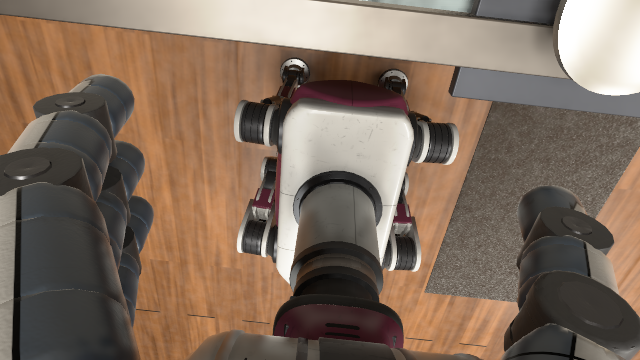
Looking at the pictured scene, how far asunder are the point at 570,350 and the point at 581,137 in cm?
151.6

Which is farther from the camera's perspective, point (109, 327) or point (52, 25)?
point (52, 25)

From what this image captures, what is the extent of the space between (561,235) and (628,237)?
1871mm

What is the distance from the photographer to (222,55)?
4.041ft

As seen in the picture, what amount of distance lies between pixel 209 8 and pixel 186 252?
1561 millimetres

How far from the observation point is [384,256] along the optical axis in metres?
0.97

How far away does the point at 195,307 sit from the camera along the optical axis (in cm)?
190.7

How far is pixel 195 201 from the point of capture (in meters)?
1.55

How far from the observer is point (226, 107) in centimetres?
132.7

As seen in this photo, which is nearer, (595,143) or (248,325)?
(595,143)

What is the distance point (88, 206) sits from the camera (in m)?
0.07

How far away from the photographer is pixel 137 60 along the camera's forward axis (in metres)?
1.25

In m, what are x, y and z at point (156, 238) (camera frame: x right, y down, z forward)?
(-0.718, 0.257, 1.672)

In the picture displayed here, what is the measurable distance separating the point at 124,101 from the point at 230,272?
1.75 metres

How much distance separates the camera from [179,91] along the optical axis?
130.4 cm

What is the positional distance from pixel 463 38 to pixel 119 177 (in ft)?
0.95

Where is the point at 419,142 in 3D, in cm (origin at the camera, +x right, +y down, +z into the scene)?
(21.2, -8.0, 81.1)

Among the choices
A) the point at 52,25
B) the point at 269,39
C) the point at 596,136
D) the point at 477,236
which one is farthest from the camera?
the point at 477,236

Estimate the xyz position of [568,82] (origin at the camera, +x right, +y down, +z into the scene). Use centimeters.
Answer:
(21.9, -8.6, 33.6)

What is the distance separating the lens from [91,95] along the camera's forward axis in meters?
0.10

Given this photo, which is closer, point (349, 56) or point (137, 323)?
point (349, 56)

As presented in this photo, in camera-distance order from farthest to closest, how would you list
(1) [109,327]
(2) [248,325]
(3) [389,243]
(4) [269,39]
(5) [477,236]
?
(2) [248,325]
(5) [477,236]
(3) [389,243]
(4) [269,39]
(1) [109,327]

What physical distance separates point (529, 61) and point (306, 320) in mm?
384
